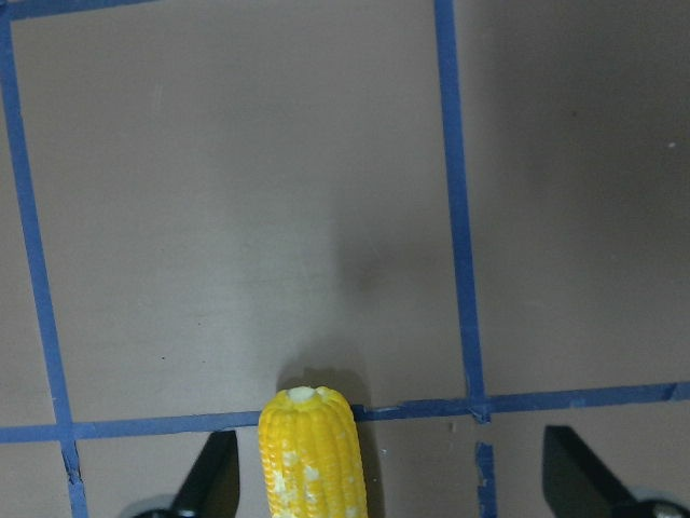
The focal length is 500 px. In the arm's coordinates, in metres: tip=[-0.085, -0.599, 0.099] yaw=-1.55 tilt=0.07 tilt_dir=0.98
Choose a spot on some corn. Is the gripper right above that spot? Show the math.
Corn: pixel (307, 432)
Going straight down, the gripper lands at: (385, 350)
Error right in the image ≈ -0.037 m
Error up in the image ≈ -0.027 m
Image right, in the arm's axes = (cos(yaw), sin(yaw)) = (cos(-1.55), sin(-1.55)) = (0.021, -1.000)
Image up, in the arm's axes = (-sin(yaw), cos(yaw)) = (1.000, 0.021)
Move = error right × image right + error up × image up = -0.037 × (0.021, -1.000) + (-0.027) × (1.000, 0.021) = (-0.028, 0.036) m
Target = tip + move = (-0.085, -0.599) + (-0.028, 0.036) = (-0.113, -0.563) m
Length of the move = √((-0.028)² + 0.036²) = 0.046 m
Lined up (within 0.02 m)? 0.046 ≥ 0.02, so no
